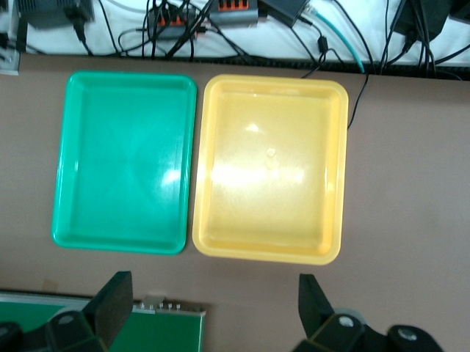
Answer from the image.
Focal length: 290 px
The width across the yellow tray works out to 26.3 cm.
